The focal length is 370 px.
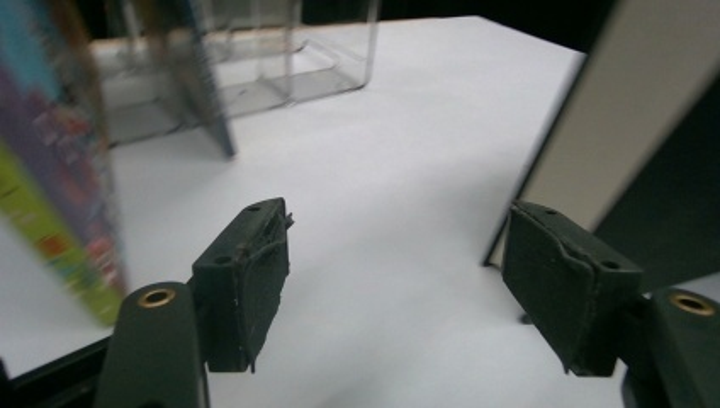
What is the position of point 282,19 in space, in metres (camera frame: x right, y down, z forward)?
(-0.053, -0.126, 0.249)

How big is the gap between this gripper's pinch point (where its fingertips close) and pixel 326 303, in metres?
0.057

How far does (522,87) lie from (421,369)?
0.333 m

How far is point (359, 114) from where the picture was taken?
0.286 m

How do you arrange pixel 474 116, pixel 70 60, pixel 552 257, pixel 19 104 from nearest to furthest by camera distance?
pixel 552 257
pixel 19 104
pixel 70 60
pixel 474 116

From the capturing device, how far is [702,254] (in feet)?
0.528

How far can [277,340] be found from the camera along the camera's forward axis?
139 mm

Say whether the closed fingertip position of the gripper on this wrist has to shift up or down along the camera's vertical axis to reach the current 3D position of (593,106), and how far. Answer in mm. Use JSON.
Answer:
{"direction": "up", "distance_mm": 40}

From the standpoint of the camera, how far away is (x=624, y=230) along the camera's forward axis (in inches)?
5.56

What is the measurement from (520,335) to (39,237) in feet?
0.557

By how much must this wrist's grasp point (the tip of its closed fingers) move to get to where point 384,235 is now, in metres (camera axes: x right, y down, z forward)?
(0.003, 0.008, 0.075)

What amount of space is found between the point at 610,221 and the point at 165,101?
0.875 ft

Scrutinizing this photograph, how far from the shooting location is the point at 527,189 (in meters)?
0.149

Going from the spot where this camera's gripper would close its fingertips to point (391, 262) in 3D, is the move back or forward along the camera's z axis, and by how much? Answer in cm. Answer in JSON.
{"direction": "forward", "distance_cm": 6.2}

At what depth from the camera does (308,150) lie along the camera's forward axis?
0.786 ft

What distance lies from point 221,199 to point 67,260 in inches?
3.48

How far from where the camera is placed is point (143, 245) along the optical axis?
0.166 m

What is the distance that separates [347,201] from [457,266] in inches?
2.69

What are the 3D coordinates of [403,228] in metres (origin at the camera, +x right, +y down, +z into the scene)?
(0.022, 0.013, 0.194)

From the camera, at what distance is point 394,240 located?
187mm

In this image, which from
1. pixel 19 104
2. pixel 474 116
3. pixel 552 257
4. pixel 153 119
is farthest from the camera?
pixel 474 116

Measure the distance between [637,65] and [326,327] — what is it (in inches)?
5.34

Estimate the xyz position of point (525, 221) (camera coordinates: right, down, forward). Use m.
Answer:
(0.040, 0.004, 0.089)

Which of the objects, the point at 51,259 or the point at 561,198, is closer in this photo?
the point at 51,259

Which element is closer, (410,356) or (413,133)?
(410,356)

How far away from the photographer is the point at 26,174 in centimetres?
9.2

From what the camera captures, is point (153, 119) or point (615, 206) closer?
point (615, 206)
